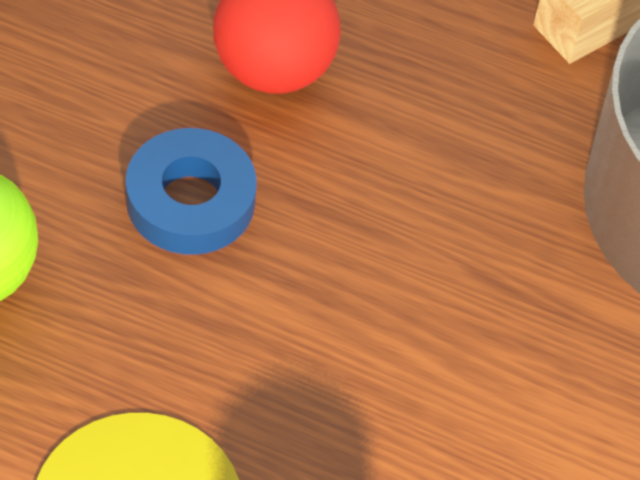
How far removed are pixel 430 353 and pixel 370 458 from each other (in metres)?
0.07

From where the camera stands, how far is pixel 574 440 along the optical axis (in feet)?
3.42

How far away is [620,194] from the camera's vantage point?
3.474 ft

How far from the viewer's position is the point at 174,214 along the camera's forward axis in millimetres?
1077

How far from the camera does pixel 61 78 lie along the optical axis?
114.5cm

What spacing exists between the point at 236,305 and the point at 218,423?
0.07m

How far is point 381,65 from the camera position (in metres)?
1.17

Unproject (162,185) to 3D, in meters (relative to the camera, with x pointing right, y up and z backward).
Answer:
(-0.086, 0.030, -1.099)

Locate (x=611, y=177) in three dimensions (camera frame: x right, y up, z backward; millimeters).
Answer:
(153, 33, -1064)

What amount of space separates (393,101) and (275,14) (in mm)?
96

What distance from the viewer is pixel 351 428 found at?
40.77 inches

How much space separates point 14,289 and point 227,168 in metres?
0.14

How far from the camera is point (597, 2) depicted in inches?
45.34

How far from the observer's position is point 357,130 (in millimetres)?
1140

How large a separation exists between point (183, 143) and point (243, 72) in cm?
5.3

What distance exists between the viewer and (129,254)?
108.3 centimetres

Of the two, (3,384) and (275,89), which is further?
(275,89)

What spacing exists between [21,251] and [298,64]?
0.19 m

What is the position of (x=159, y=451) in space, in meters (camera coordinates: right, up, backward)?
(-0.081, -0.106, -1.016)
